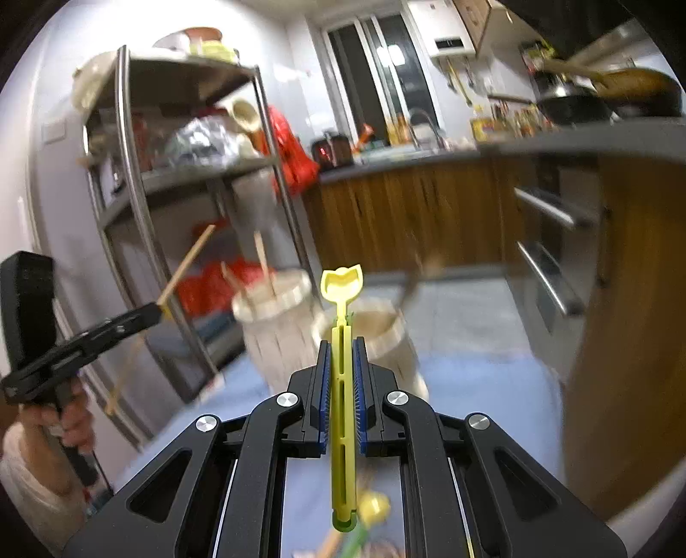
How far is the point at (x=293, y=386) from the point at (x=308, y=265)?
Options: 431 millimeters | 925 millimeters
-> 925 millimeters
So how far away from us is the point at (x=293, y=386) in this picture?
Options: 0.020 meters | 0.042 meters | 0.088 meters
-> 0.088 meters
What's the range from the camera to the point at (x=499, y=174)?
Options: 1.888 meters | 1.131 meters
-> 1.131 meters
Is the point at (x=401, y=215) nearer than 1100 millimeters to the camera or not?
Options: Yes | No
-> No
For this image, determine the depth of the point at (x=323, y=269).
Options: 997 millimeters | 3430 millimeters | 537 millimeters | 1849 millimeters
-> 1849 millimeters
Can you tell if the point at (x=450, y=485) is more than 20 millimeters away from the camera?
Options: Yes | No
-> Yes
